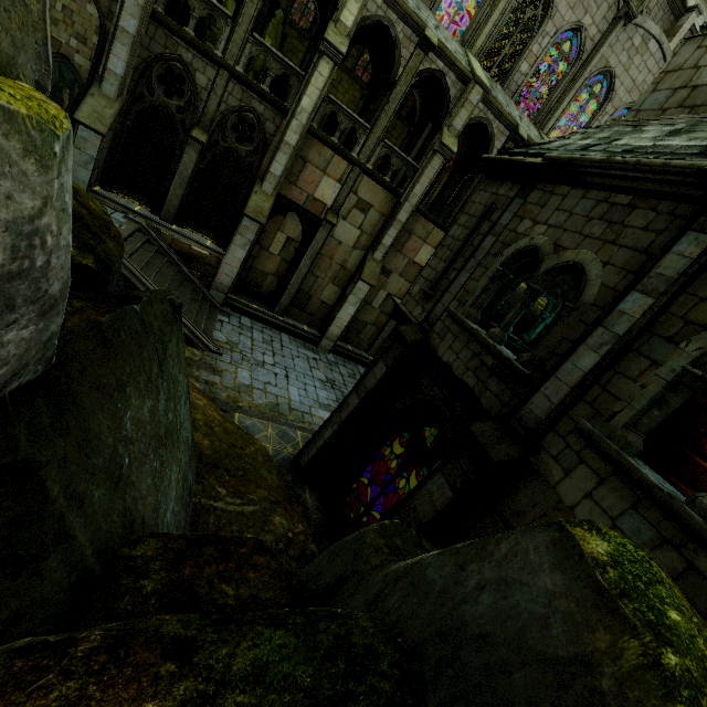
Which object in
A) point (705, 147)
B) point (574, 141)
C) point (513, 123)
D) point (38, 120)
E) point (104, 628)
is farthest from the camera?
point (513, 123)

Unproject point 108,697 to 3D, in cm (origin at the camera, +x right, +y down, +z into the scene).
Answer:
(-89, 125, 128)

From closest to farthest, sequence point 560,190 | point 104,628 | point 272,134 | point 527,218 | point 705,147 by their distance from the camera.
point 104,628, point 705,147, point 560,190, point 527,218, point 272,134

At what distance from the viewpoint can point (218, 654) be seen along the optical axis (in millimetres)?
1505

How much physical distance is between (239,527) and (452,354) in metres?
5.67

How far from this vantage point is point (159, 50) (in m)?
12.6

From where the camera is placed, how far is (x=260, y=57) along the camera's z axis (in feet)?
84.6

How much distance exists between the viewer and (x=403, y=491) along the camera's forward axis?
12.3 meters

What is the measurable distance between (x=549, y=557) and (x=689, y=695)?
594mm

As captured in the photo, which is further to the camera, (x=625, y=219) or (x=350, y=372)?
(x=350, y=372)

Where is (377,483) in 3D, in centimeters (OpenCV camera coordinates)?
(79, 434, 1182)

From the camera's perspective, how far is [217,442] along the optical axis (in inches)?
335

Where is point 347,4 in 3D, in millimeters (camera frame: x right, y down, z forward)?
(-222, -12763, 12945)

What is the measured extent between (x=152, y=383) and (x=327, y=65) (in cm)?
1504

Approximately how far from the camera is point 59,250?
1492mm

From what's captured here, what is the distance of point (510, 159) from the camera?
7969 mm

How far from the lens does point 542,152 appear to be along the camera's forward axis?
7.53m

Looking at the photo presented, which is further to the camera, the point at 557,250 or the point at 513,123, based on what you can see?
the point at 513,123

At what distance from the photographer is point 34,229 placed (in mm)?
1328

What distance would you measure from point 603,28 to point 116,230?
26.2 m

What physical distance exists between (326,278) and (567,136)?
39.4 ft

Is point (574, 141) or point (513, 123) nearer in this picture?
point (574, 141)

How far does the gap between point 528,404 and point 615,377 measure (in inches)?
46.3
